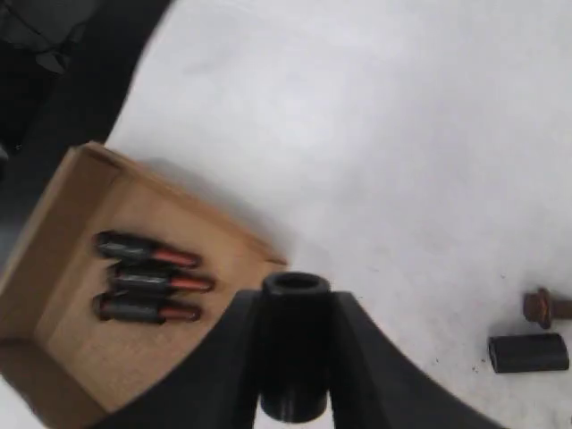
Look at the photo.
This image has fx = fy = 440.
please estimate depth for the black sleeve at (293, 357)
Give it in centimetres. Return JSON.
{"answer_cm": 10.2}
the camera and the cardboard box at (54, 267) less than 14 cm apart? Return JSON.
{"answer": false}
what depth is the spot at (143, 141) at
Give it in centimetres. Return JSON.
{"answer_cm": 37.1}
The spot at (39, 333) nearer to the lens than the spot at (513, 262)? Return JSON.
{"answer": false}
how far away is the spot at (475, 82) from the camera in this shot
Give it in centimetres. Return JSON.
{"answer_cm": 30.9}
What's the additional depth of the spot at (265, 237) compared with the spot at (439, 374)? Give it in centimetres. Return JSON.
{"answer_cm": 5.0}
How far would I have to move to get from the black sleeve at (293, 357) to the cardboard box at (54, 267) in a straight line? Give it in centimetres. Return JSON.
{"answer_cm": 30.2}
